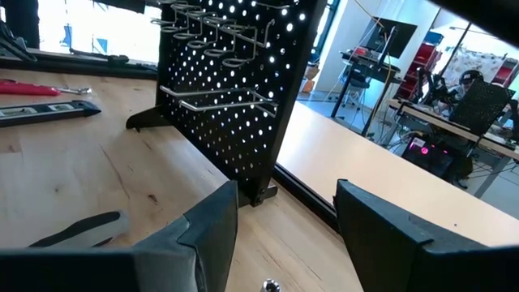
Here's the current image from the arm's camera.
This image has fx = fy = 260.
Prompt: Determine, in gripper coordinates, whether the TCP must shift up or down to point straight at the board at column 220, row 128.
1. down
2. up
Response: 1

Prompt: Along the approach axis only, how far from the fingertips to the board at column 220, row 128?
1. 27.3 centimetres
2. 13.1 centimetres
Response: 1

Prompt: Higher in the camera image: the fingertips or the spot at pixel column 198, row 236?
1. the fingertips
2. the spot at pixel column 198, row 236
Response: 1

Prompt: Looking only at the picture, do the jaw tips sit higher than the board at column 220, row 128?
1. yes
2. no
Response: 2

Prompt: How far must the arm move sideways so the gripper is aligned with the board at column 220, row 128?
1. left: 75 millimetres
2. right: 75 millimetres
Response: 1

